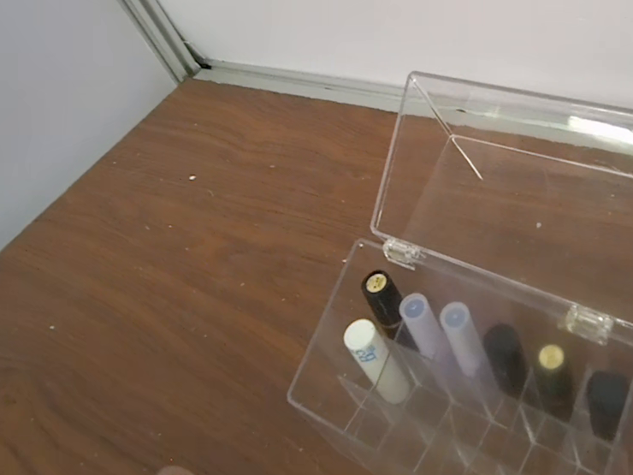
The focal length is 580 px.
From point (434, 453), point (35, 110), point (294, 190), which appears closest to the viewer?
point (434, 453)

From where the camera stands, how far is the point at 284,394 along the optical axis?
1.449ft

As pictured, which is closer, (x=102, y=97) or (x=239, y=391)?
(x=239, y=391)

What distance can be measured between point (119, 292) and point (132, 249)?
51 mm

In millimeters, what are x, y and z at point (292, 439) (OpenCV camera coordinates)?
(-12, 129, 415)

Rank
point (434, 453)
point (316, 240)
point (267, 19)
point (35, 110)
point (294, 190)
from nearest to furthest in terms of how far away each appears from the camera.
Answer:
point (434, 453) → point (316, 240) → point (294, 190) → point (267, 19) → point (35, 110)

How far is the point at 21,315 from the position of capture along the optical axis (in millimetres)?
635

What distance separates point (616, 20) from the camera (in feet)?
1.270

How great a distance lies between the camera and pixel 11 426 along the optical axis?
54.0 centimetres

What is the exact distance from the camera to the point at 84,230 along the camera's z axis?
690 millimetres

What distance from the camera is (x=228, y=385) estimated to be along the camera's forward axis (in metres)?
0.471

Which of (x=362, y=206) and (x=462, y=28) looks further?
(x=362, y=206)

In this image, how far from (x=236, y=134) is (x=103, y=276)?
0.654 ft

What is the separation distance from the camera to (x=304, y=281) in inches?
20.00

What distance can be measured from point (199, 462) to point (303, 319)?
0.118 meters

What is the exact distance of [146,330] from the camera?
1.800ft

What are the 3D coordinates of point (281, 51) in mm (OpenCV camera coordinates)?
(-35, -203, 689)

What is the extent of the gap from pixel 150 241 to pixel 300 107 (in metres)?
0.211

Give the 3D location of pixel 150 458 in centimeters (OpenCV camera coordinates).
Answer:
(-11.1, 14.7, 45.8)

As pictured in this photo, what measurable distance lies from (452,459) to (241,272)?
26.6 centimetres

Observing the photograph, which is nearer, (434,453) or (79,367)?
(434,453)

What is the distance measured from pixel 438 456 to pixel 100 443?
26.9 centimetres

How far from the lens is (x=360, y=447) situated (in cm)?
37.3
